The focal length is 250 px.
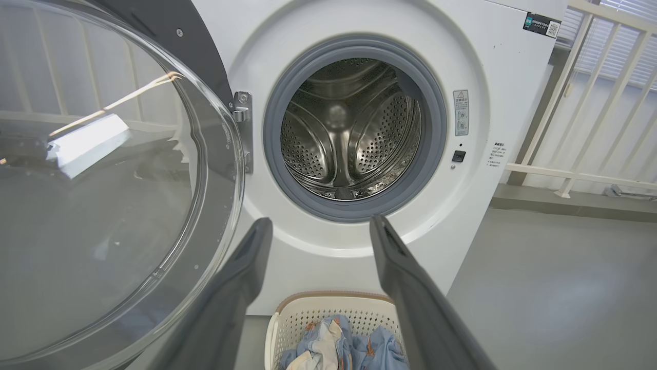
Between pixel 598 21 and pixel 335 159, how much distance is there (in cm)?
124.9

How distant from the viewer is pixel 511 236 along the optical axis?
1066 mm

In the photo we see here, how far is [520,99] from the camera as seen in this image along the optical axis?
40.8 centimetres

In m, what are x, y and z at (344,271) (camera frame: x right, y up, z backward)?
(0.037, -0.195, -0.536)

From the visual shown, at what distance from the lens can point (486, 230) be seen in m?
1.084

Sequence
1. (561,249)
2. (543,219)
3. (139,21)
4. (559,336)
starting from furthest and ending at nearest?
(543,219)
(561,249)
(559,336)
(139,21)

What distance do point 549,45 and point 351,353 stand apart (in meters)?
0.629

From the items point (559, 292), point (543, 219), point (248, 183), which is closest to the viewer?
point (248, 183)

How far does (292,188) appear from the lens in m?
0.463

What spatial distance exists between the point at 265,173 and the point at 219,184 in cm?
14.4

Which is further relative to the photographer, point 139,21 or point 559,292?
point 559,292

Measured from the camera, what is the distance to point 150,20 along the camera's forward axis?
0.206m

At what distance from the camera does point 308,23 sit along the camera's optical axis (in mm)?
353

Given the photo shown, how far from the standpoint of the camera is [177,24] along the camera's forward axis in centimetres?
23.0

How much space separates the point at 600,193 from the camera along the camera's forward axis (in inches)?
53.89

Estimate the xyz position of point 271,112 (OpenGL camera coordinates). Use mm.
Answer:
(-84, 102, -395)

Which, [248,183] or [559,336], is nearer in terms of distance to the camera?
[248,183]

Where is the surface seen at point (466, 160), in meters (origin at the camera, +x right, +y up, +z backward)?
(0.257, 0.032, -0.464)

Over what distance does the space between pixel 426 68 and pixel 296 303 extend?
490mm

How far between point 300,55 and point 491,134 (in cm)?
34.1

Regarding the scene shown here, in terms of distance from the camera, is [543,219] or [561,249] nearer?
[561,249]

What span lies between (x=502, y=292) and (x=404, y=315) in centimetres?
92.0

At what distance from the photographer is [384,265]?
8.3 cm
